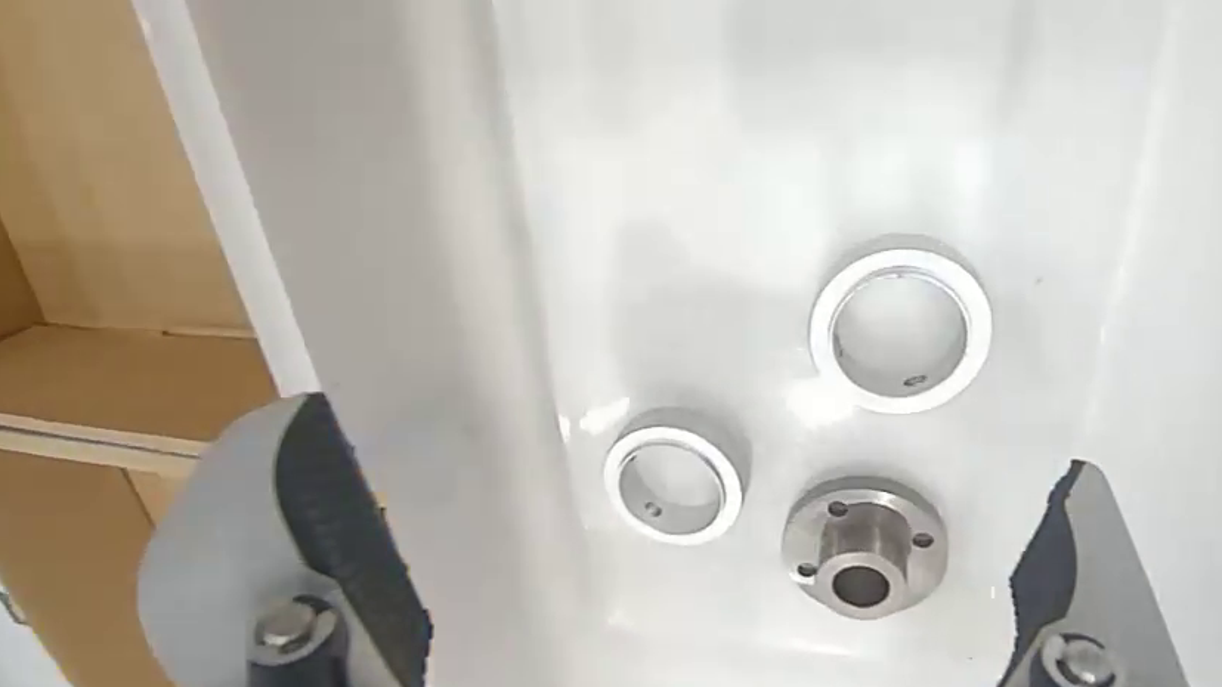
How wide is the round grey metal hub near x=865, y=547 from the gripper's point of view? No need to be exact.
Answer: Around 5 cm
